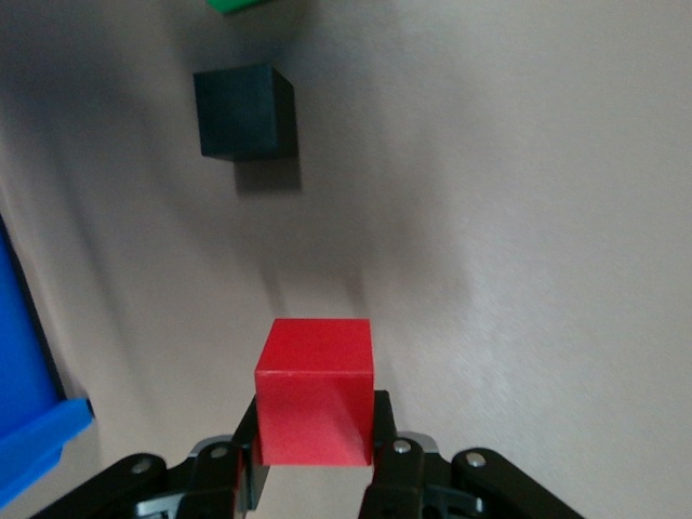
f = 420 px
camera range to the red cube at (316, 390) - 4.8 in.
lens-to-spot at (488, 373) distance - 8.3 in.
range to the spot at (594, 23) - 7.1 in.
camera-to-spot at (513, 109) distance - 7.5 in.
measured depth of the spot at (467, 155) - 7.7 in.
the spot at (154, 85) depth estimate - 8.5 in.
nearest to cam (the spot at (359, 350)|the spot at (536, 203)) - The spot at (359, 350).
